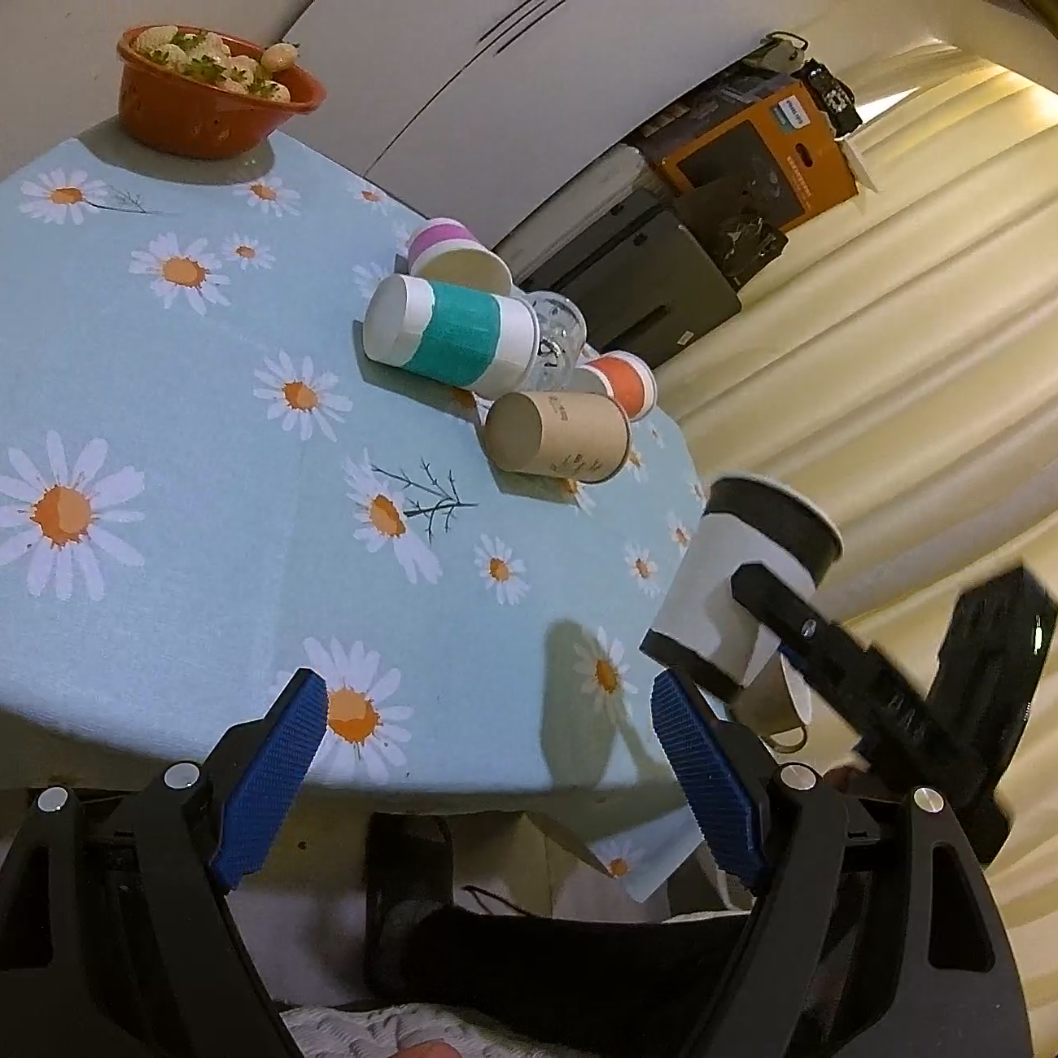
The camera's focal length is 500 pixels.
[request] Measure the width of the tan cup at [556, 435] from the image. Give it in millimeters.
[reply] 56 millimetres
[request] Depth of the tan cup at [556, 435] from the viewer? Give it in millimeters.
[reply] 300 millimetres
